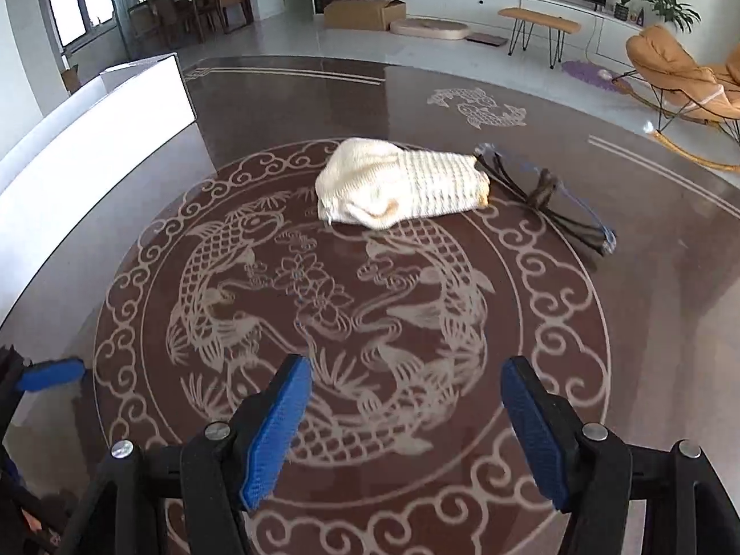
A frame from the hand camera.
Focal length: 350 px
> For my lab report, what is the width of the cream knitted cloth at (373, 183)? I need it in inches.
1.8 inches
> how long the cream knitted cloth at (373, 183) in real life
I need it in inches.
4.3 inches
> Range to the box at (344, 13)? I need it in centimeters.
231.6 centimeters
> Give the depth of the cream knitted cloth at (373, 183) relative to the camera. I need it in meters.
0.203 meters
